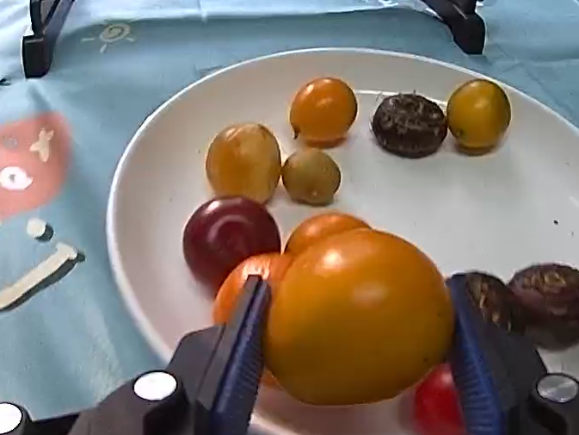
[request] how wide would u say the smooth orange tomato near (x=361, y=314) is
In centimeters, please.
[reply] The smooth orange tomato near (x=361, y=314): about 3.9 cm.
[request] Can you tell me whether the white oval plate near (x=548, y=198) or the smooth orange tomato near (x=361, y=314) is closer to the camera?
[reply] The smooth orange tomato is the nearer one.
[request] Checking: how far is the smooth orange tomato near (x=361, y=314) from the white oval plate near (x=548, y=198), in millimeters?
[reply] That's roughly 215 mm.
